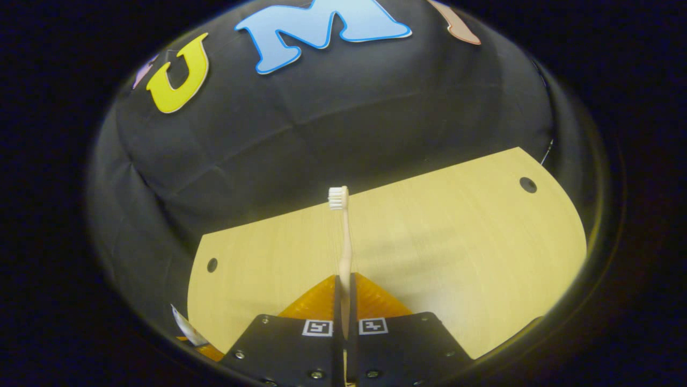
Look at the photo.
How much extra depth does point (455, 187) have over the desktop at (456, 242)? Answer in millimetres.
~80 millimetres
